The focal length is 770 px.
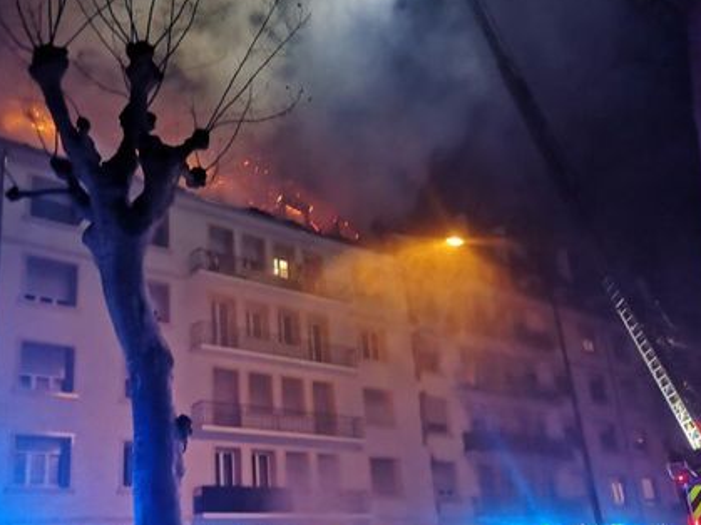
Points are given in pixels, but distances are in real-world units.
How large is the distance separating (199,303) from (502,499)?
17.9 metres

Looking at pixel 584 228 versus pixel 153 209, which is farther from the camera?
pixel 584 228

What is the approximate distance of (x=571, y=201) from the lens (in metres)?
17.9

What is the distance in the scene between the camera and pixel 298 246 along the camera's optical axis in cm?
3359

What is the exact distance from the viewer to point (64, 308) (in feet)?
79.0

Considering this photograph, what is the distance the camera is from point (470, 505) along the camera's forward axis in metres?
34.8

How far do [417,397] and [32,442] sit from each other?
17698 mm

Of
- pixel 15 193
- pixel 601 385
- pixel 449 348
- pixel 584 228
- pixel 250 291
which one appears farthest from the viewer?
pixel 601 385

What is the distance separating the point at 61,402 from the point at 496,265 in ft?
87.4

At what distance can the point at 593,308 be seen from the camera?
48583 mm

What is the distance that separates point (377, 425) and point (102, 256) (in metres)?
26.2

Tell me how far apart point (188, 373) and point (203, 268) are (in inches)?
154

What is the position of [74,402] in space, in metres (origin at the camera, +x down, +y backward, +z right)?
(4.31, -23.27, -8.52)

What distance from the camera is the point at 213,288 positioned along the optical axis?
28.7m

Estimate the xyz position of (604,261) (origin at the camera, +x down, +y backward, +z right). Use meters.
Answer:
(-0.01, -16.91, 5.45)

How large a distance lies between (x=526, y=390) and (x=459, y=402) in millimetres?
5723

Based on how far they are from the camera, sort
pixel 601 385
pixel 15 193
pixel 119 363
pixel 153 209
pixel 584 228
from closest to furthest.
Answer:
1. pixel 153 209
2. pixel 15 193
3. pixel 584 228
4. pixel 119 363
5. pixel 601 385

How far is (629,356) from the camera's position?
1981 inches

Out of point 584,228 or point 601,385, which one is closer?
point 584,228

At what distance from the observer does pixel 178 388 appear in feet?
86.3

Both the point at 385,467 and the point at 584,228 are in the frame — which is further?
the point at 385,467

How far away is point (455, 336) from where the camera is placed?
126ft

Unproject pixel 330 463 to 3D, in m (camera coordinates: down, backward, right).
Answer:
(7.95, -30.29, -0.80)
